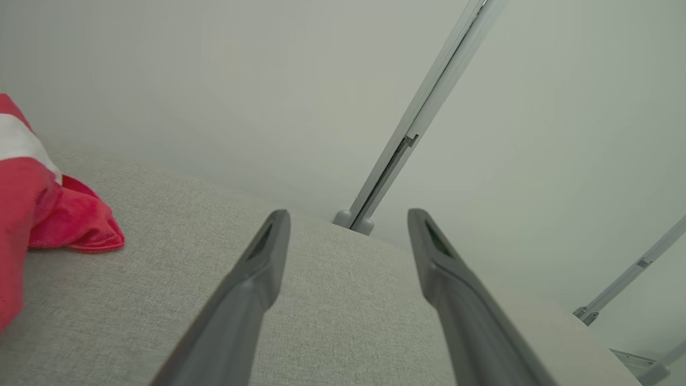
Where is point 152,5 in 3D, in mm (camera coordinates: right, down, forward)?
(-362, -357, 565)

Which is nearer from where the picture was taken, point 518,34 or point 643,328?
point 518,34

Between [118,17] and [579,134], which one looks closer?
[118,17]

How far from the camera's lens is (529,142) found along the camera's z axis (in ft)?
2.468

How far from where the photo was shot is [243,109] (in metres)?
0.671

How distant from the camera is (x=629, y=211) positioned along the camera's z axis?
879 millimetres

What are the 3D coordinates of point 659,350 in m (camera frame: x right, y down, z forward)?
(1.492, 0.746, 1.240)

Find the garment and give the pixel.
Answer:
(12,207)

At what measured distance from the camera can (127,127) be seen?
0.670 m

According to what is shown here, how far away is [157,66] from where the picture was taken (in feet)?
2.021

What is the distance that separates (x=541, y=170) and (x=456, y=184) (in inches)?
9.63

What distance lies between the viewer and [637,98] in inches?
27.85

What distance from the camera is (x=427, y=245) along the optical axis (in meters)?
0.084

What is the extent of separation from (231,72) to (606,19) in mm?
840

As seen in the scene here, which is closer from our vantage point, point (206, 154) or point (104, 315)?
point (104, 315)

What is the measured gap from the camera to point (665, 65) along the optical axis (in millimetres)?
669

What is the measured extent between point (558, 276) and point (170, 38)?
1.324 metres

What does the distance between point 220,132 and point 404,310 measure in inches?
22.33
